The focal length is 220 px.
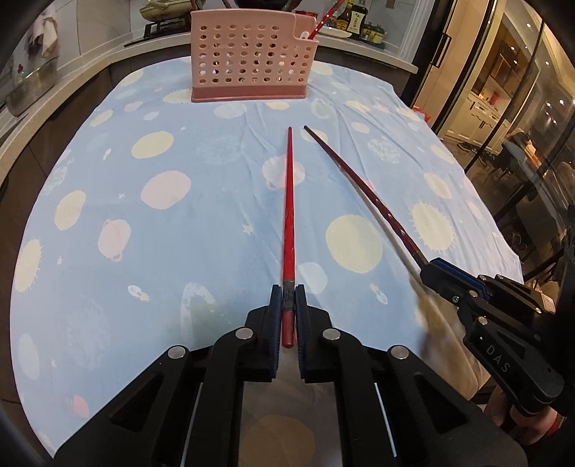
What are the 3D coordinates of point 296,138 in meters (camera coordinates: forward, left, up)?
(0.241, -0.010, 0.110)

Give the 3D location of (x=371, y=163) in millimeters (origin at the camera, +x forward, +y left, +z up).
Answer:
(241, -99, 83)

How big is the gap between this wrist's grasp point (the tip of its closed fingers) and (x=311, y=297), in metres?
0.02

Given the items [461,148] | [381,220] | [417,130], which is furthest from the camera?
[461,148]

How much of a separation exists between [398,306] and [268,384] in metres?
0.11

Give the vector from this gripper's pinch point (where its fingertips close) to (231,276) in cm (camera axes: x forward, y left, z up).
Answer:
(1.5, 3.8, 0.5)

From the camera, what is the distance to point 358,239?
0.18 metres

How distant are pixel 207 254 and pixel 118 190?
12.2cm

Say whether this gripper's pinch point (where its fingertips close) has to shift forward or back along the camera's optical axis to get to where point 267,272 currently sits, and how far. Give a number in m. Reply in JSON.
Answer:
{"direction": "forward", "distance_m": 0.021}

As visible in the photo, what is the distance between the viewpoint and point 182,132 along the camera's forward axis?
221 mm

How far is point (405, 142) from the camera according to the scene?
0.30 metres

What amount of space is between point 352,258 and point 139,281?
16.2cm

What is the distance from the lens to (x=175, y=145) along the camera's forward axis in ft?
0.68

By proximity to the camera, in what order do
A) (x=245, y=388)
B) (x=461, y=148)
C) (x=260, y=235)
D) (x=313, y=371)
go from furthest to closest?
(x=461, y=148)
(x=260, y=235)
(x=245, y=388)
(x=313, y=371)

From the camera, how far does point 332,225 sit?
182 mm

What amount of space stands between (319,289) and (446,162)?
33.6cm

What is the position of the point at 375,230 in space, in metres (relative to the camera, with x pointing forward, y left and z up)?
(0.187, -0.078, 0.002)

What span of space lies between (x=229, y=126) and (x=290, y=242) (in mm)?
168

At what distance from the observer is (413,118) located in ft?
1.23

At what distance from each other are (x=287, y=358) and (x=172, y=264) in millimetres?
101

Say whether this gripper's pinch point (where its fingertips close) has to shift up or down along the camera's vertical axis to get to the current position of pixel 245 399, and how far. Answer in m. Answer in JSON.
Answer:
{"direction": "down", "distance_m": 0.065}

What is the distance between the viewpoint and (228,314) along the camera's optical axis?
0.13 metres

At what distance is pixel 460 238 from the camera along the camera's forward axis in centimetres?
20.6

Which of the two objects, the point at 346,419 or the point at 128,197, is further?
the point at 128,197

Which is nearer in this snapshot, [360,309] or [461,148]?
[360,309]

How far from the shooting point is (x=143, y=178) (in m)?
0.18

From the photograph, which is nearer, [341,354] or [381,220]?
[341,354]
